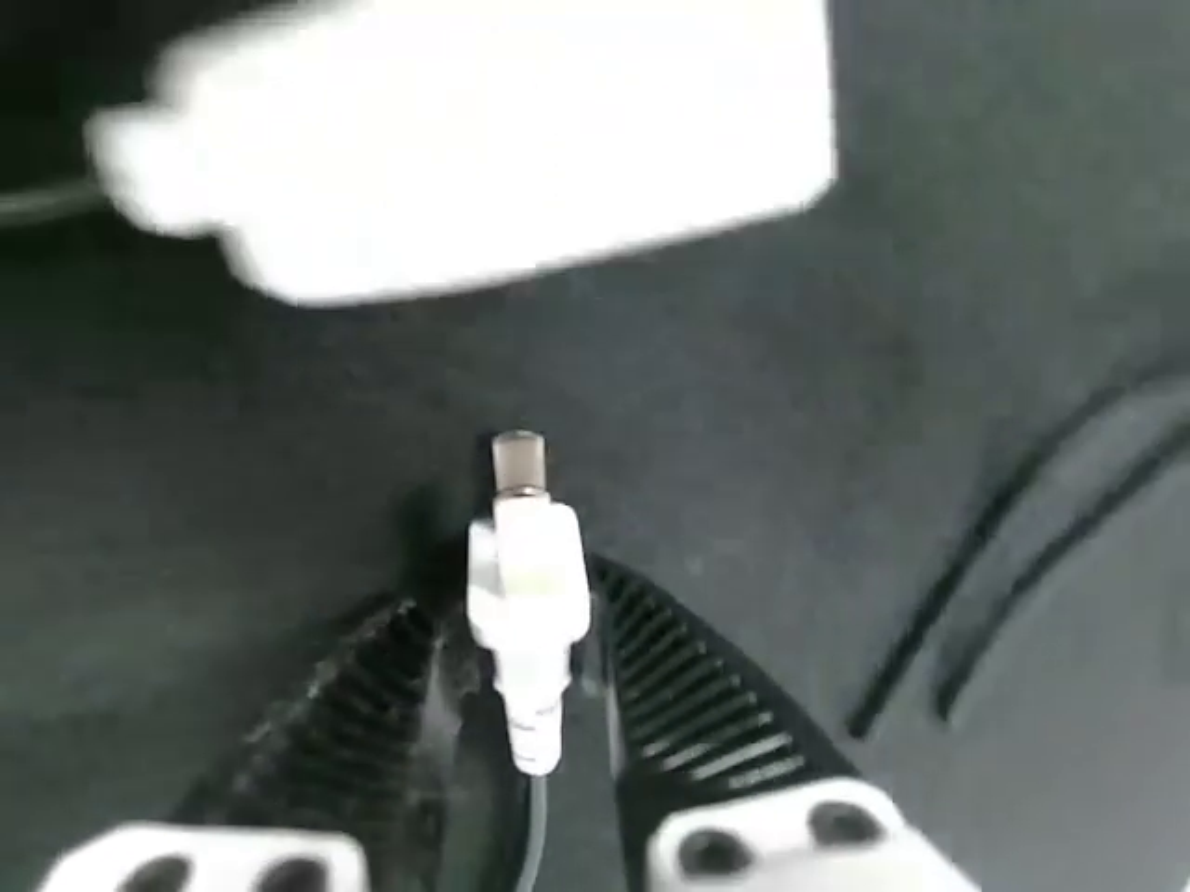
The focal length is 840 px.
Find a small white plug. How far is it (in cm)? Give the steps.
Pixel: (527, 567)
Edge pixels: (467, 603), (590, 603)
Size in the image = 590 - 467 = 123 px
Real size ~ 1.6 cm
Distance = focal length * real size / size in the image = 840 * 1.6 / 123 = 10.9 cm
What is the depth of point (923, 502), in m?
0.158
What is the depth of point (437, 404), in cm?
10.3
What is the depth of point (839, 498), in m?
0.147
